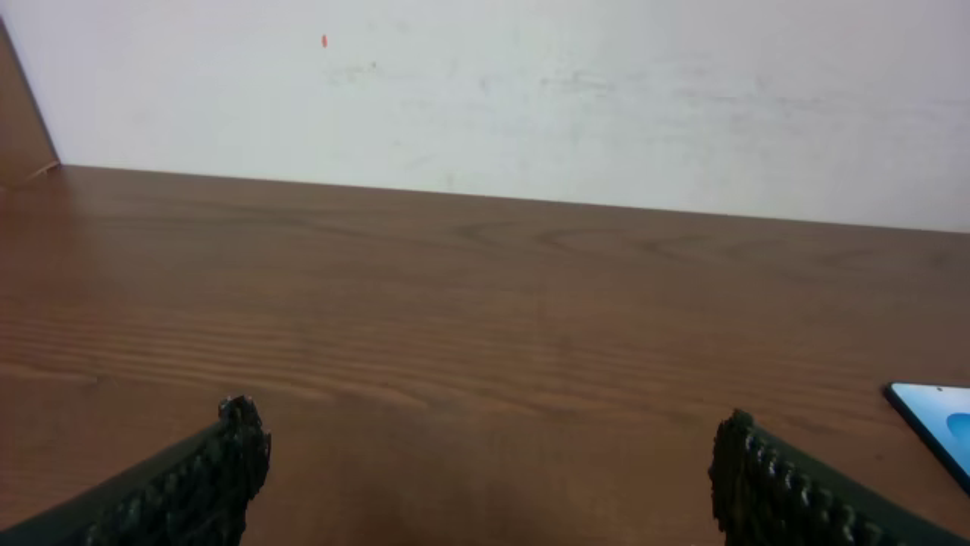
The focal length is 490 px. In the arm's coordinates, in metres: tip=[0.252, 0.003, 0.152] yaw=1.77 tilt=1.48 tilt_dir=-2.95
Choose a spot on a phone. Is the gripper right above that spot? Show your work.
Phone: at (931, 407)
Where the gripper would land: below the picture
Error right in the picture ~ 0.320 m
Error up in the picture ~ 0.178 m
Picture right, in the arm's axes = (cos(yaw), sin(yaw)) = (cos(1.77), sin(1.77)) = (-0.198, 0.980)
Picture up, in the arm's axes = (-sin(yaw), cos(yaw)) = (-0.980, -0.198)
Move = error right * picture right + error up * picture up = 0.320 * (-0.198, 0.980) + 0.178 * (-0.980, -0.198) = (-0.238, 0.278) m
New position = tip + move = (0.252, 0.003) + (-0.238, 0.278) = (0.014, 0.281) m
Distance to move = sqrt((-0.238)**2 + 0.278**2) = 0.366 m
Lined up (within 0.02 m)? 0.366 >= 0.02, so no
